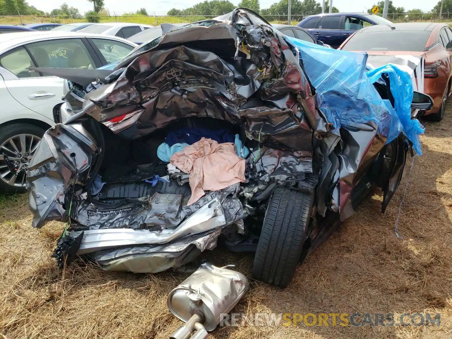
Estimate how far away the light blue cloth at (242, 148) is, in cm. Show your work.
Endpoints: (234, 135), (248, 155)
True span ≈ 23.0 cm
Apparent span = √((248 − 234)² + (155 − 135)²) = 24 px
Focal length ≈ 320 px
Distance = focal length × true span ÷ apparent span = 320 × 23.0 ÷ 24 = 306.7 cm
